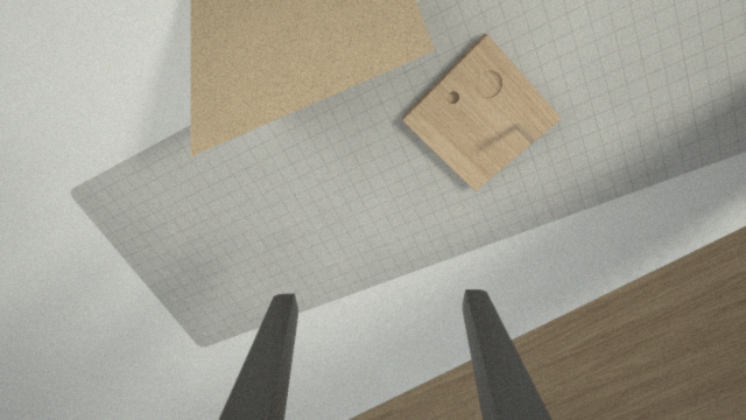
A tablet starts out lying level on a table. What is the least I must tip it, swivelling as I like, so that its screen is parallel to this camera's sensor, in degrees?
About 26 degrees
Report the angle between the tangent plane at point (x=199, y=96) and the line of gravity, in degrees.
About 40 degrees
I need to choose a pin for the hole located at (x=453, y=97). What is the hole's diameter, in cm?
About 0.9cm
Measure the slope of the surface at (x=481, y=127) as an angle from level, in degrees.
About 0 degrees
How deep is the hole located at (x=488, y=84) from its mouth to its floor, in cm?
About 0.3cm
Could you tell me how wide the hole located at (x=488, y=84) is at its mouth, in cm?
About 1.9cm
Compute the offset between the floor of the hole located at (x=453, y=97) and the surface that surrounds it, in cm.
About 0.7cm
